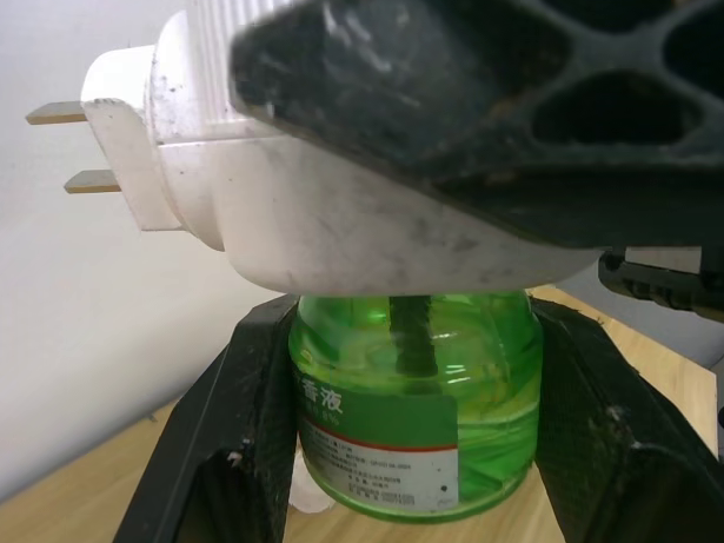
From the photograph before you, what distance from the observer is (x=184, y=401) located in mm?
66

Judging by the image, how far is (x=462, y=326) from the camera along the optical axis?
0.064 metres

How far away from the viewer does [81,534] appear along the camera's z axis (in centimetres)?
21.0

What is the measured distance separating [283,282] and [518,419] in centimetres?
3.8

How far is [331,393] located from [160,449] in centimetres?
2.3

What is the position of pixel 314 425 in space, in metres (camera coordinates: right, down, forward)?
(-0.007, 0.023, 0.070)

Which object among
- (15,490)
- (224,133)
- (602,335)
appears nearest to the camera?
(224,133)

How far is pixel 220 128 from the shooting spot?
0.174ft

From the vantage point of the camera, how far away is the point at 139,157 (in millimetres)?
62

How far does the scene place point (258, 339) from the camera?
7.1 centimetres

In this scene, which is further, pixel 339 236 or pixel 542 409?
pixel 542 409

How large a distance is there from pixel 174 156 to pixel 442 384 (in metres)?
0.044

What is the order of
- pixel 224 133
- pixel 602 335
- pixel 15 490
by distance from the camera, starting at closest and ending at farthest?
1. pixel 224 133
2. pixel 602 335
3. pixel 15 490

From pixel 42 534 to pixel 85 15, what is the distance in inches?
8.45

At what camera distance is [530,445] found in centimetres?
7.0

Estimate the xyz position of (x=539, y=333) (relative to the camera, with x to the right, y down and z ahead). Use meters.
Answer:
(0.027, 0.010, 0.072)

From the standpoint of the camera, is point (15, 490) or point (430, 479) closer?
point (430, 479)

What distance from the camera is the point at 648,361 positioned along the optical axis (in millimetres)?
442

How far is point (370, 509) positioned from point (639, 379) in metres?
0.043

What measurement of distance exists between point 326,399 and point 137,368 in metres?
0.221

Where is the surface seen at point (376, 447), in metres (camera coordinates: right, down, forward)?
(0.002, 0.024, 0.064)

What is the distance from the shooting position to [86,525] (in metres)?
0.213

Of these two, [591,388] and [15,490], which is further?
[15,490]
